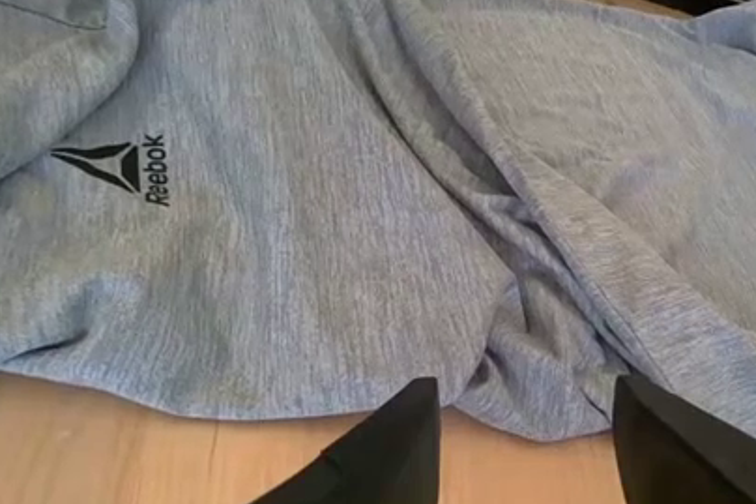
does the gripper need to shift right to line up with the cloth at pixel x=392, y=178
No.

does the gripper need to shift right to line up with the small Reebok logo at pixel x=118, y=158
No.

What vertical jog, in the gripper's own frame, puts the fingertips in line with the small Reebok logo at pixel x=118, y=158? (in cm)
3.1 cm up.

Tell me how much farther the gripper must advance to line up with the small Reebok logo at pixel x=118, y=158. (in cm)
12.7 cm.

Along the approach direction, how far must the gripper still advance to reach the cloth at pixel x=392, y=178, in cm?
16.4 cm.

